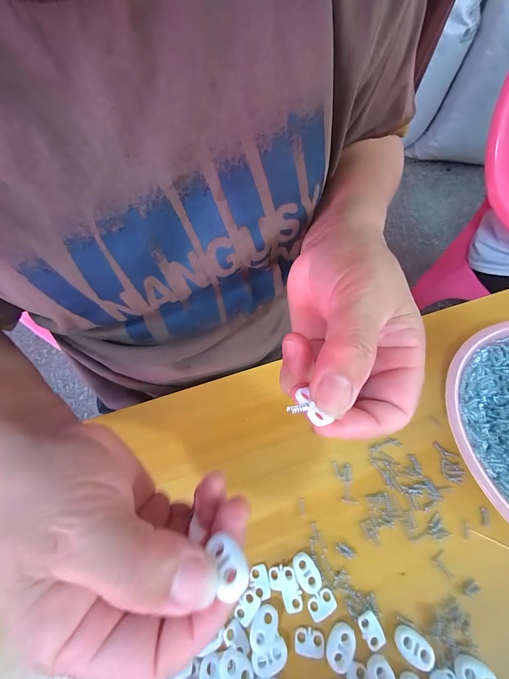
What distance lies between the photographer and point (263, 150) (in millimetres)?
155

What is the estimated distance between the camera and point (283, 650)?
0.161 metres

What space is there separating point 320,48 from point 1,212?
0.185 m

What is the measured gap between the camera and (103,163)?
0.140m

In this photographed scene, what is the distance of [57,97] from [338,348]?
17.3 cm

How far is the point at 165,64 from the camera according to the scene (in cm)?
12.7

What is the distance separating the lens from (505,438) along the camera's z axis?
0.199 metres

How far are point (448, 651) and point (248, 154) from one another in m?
0.327

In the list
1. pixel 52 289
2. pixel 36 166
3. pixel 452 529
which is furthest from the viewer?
pixel 452 529

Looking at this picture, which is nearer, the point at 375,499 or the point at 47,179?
the point at 47,179

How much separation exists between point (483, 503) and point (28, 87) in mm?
370

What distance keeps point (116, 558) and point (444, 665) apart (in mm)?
215

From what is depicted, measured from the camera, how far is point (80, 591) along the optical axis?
93 millimetres

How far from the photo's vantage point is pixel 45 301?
163mm

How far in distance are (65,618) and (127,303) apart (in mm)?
153

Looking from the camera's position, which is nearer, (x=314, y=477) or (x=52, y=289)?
(x=52, y=289)

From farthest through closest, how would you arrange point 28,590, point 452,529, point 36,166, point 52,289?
point 452,529
point 52,289
point 36,166
point 28,590

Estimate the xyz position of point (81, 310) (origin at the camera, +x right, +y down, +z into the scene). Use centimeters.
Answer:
(-11.5, -1.9, 17.2)

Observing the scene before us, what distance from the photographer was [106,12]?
111 millimetres

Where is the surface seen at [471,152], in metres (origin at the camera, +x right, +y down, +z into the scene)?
(0.921, -0.794, 1.107)

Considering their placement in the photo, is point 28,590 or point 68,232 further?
point 68,232

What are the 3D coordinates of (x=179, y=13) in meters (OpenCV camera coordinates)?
(-0.034, -0.148, 0.118)

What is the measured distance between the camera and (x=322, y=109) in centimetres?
15.5
